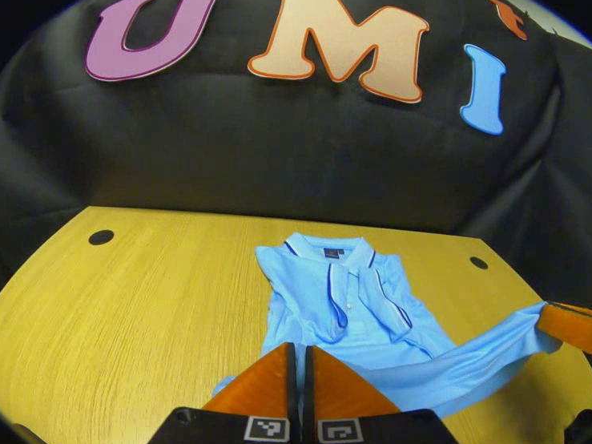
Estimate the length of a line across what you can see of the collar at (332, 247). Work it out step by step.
Real size ≈ 15.2 cm
Edge pixels: (292, 234), (373, 260)
Size in the image = √((373 − 292)² + (260 − 234)²) = 85 px
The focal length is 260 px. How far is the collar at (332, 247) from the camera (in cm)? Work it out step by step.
Distance = focal length × real size / size in the image = 260 × 15.2 / 85 = 46.5 cm
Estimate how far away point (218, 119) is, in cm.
39.0
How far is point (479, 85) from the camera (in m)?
0.371
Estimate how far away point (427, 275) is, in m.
0.438
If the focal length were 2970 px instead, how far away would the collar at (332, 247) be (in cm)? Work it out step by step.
Distance = focal length × real size / size in the image = 2970 × 15.2 / 85 = 531.1 cm
